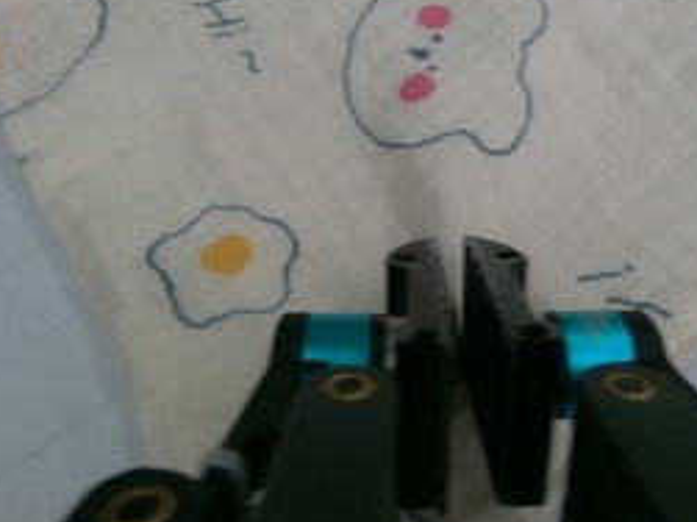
How far off is the cloth at (x=634, y=115) from whoever took this picture? 5.1 in
How far away does the spot at (x=365, y=84) sit from the point where this was shot? 5.6 in
Along the viewing direction, how far away is the spot at (x=137, y=326)? 4.8 in
how far is the cloth at (x=634, y=115) from the spot at (x=23, y=109) in real life 5.7 in
Could you estimate how far the spot at (x=23, y=109) is from the camera? 6.0 in
